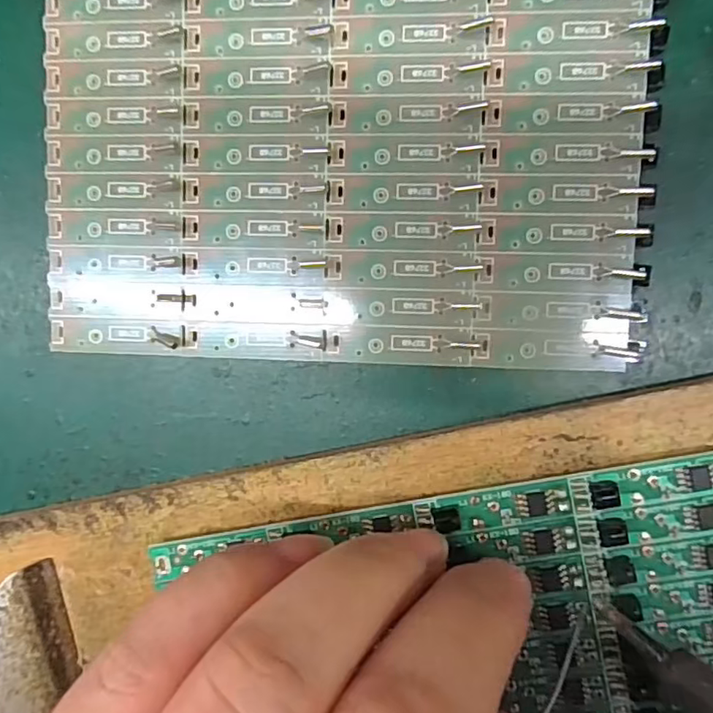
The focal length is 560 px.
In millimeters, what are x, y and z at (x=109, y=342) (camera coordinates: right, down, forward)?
(-56, -3, 126)

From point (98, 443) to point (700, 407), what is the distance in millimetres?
134

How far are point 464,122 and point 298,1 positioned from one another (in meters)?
0.043

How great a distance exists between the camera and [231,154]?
12.0 centimetres

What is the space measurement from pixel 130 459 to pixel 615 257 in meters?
0.117

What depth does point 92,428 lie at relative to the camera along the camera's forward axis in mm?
133

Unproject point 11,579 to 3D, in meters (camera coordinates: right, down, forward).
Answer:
(-0.078, 0.050, 0.124)

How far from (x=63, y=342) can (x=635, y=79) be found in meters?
0.134

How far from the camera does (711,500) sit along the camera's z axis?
0.374ft

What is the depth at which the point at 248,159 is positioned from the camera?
0.120 metres

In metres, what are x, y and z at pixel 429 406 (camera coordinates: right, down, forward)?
(0.016, 0.011, 0.127)

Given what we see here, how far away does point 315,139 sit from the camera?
118mm

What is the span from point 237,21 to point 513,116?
62 millimetres

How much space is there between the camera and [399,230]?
0.119 metres

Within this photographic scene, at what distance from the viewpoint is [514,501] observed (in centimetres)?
11.7

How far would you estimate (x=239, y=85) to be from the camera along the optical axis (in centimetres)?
11.9

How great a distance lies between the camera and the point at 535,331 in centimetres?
11.9
